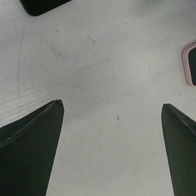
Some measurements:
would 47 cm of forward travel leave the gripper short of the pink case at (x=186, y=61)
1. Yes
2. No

2

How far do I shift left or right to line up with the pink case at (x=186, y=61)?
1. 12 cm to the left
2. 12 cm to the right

2

